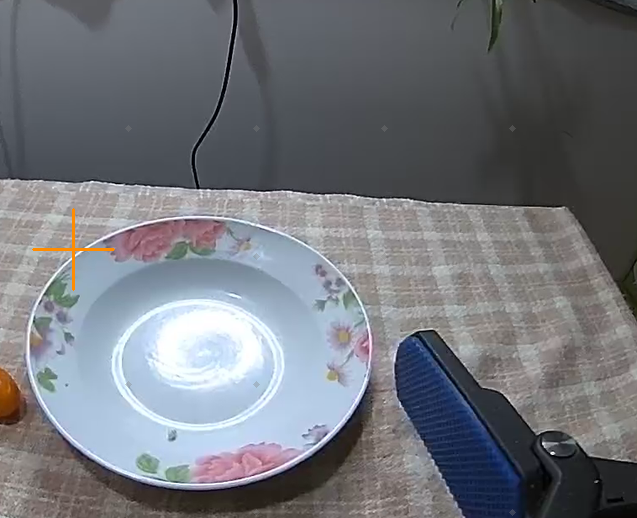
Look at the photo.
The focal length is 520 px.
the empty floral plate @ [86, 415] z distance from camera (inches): 8.4
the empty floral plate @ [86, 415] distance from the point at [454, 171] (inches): 20.1
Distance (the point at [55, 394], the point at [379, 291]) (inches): 8.4
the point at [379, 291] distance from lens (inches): 13.7
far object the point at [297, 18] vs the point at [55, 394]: point at [297, 18]
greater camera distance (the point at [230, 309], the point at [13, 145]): point at [13, 145]
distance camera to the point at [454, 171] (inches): 24.0
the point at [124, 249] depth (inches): 11.7
